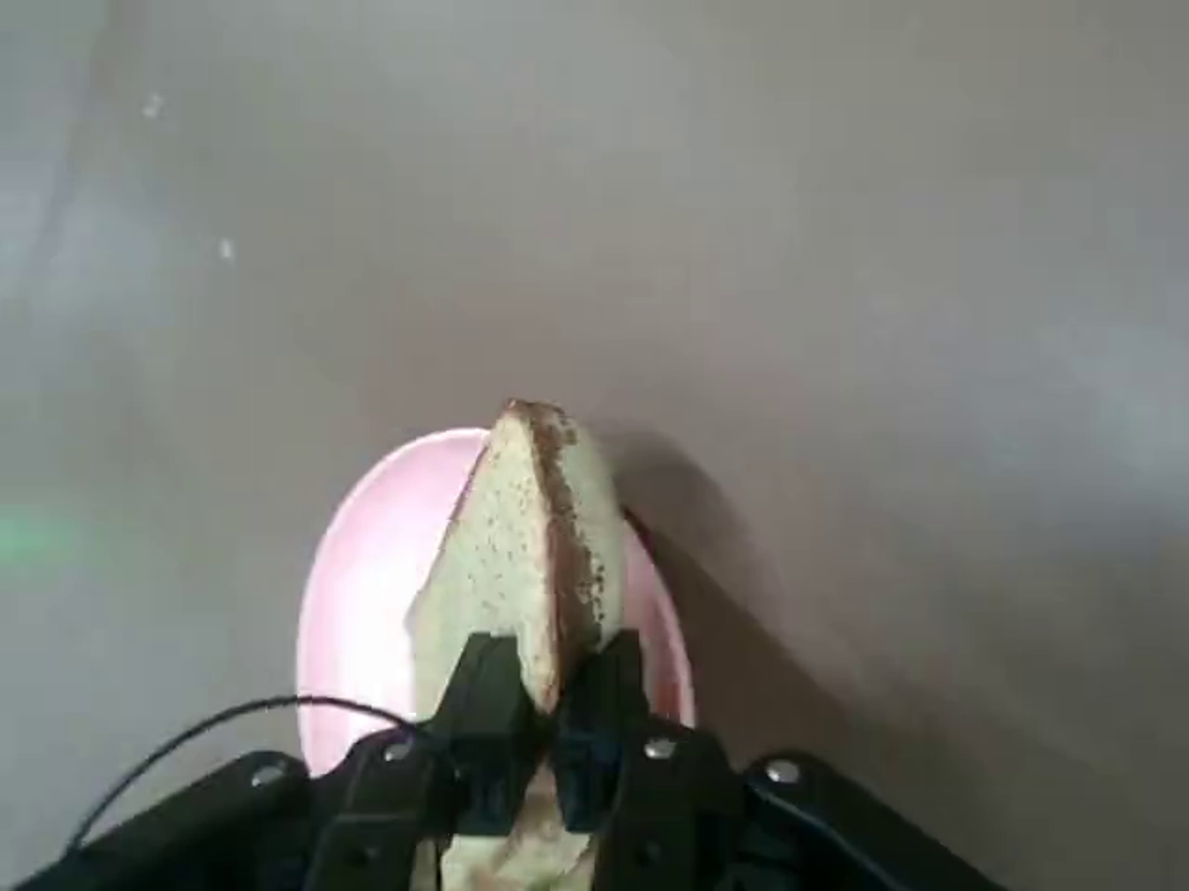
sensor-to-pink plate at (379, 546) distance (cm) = 32.0
